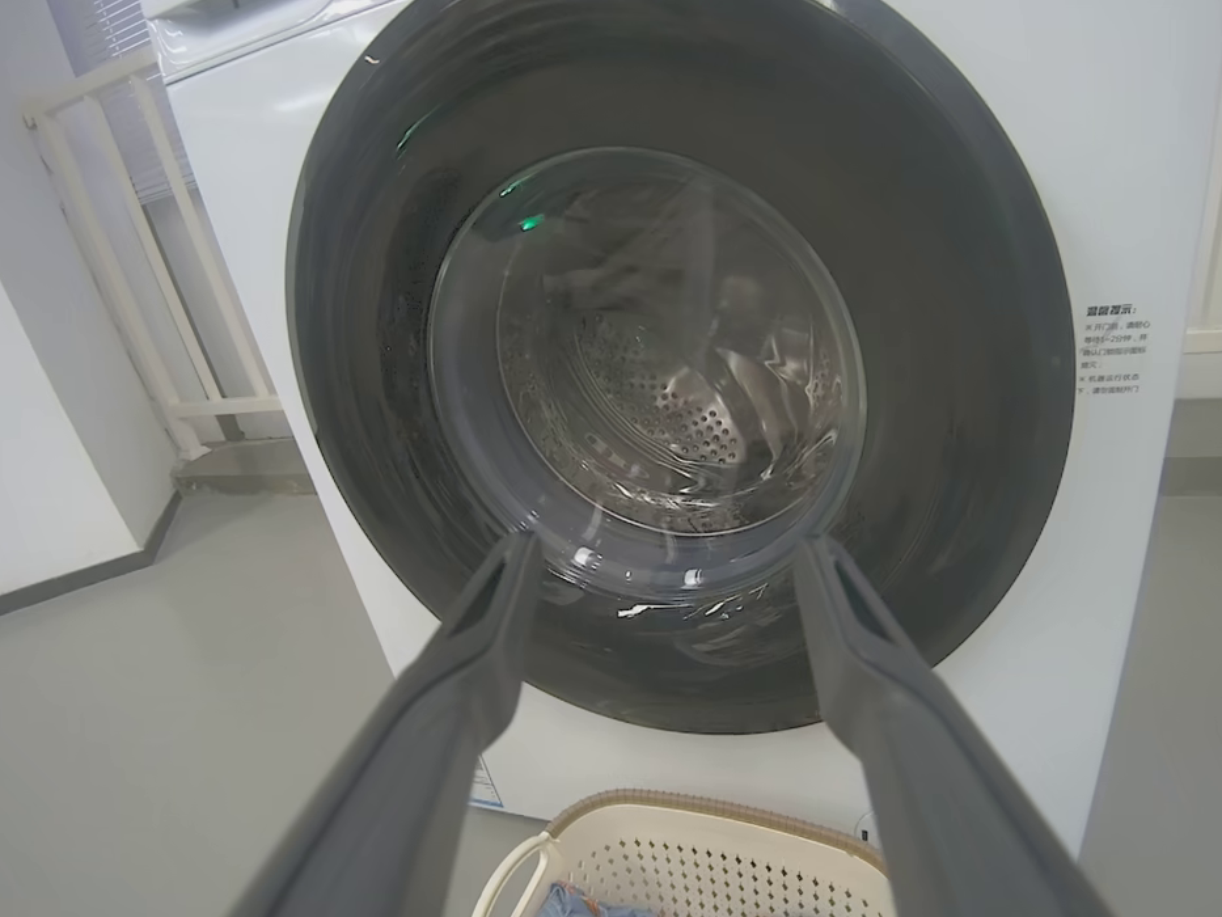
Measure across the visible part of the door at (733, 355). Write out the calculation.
Real span ~ 46.8 cm
Endpoints: (292, 355), (1073, 355)
Apparent span = 1073 - 292 = 781 px
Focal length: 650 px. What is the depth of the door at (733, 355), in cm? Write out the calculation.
Depth = focal length * real span / apparent span = 650 * 46.8 / 781 = 39.0 cm
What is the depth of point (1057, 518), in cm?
36.1
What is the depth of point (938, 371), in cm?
32.0
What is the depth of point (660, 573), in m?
0.491
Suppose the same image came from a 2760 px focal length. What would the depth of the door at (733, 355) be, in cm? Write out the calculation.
Depth = focal length * real span / apparent span = 2760 * 46.8 / 781 = 165.4 cm
